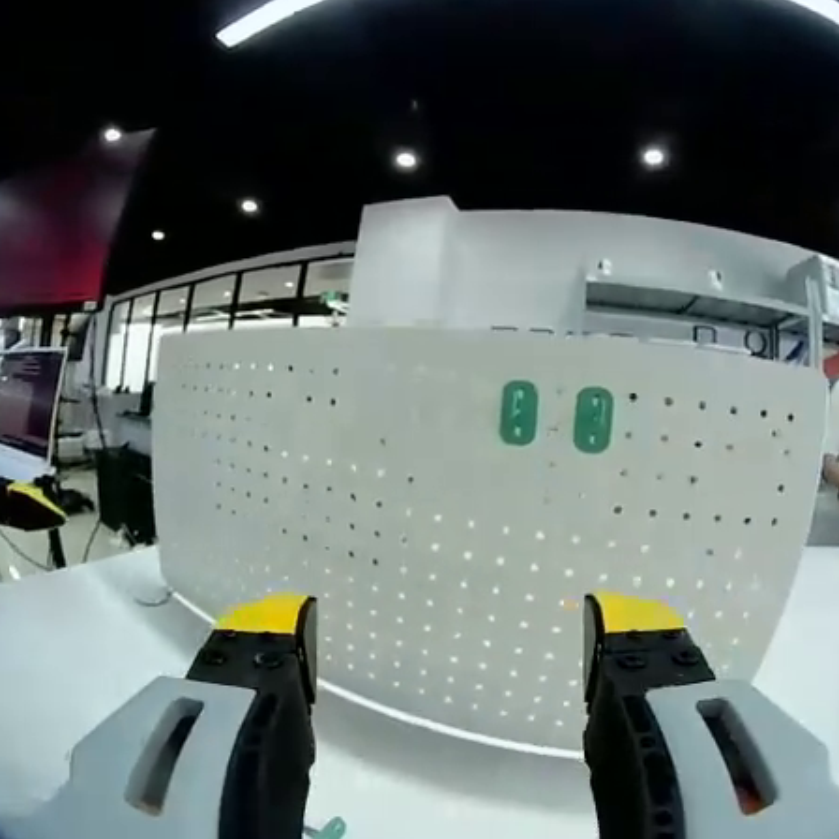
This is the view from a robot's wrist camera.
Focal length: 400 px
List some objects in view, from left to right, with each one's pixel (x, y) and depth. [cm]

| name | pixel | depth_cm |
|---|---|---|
| white pegboard | [450, 502] | 29.0 |
| green plastic hook | [519, 412] | 27.2 |
| green plastic hook | [592, 426] | 25.6 |
| metal shelf | [602, 294] | 216.7 |

